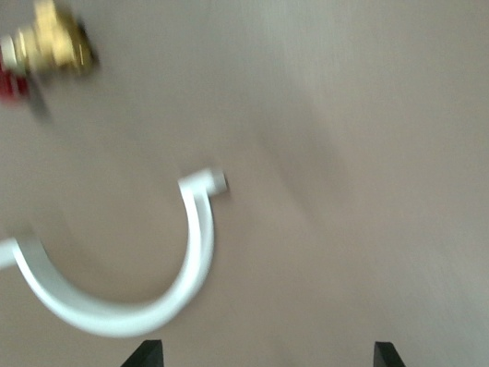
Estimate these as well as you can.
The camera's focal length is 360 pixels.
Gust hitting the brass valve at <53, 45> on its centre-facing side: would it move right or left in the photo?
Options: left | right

left

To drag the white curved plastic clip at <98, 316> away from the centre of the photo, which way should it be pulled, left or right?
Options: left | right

left

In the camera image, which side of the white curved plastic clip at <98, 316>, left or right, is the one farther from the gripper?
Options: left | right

left

